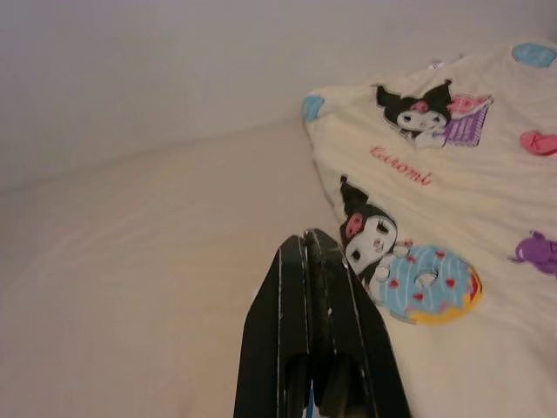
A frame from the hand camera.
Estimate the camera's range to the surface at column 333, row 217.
Around 62.6cm.
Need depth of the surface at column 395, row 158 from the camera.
About 66.9cm from the camera.
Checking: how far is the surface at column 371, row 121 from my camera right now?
About 76.4cm from the camera.
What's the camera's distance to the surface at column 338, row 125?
That's 77.3cm.
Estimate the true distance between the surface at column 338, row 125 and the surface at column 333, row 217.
The distance is about 24.8cm.
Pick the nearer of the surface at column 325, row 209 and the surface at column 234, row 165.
The surface at column 325, row 209, it seems.
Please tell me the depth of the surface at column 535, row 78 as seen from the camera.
The depth is 78.6cm.
